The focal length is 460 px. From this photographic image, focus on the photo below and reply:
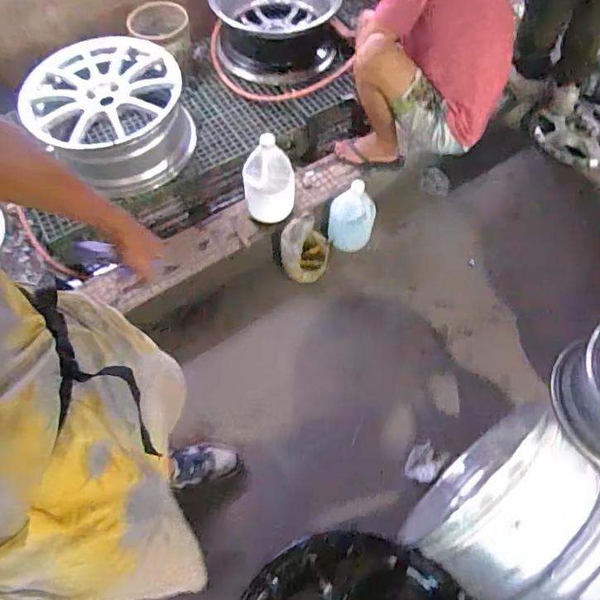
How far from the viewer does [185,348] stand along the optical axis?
1.434 m

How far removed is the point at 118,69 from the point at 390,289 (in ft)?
3.672

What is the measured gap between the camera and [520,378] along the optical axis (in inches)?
57.13

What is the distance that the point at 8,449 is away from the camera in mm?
371

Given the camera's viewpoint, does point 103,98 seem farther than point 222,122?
No

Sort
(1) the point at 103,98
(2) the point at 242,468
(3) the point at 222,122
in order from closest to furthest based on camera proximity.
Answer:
(2) the point at 242,468, (1) the point at 103,98, (3) the point at 222,122

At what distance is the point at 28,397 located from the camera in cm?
38.2

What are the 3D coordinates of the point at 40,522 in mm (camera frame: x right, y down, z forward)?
(-249, 213, 448)

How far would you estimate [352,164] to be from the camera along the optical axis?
5.138 feet

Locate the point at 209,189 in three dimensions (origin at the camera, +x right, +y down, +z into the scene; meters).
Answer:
(-0.306, -0.376, 1.555)

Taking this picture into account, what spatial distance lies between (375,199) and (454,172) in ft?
2.459

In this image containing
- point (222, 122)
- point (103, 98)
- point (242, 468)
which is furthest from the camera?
point (222, 122)

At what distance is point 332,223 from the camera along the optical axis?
1457 mm

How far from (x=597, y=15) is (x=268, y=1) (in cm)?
117.8

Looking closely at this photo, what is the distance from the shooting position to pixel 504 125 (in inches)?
75.11

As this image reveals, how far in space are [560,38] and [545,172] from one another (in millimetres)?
453

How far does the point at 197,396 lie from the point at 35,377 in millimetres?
1023

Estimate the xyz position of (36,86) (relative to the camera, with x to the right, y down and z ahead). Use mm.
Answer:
(-773, -627, 1340)

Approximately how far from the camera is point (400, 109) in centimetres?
131.9

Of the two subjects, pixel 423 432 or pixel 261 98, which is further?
pixel 261 98

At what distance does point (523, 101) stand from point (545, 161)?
0.263m

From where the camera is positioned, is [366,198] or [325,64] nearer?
[366,198]

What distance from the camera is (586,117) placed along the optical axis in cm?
189.0
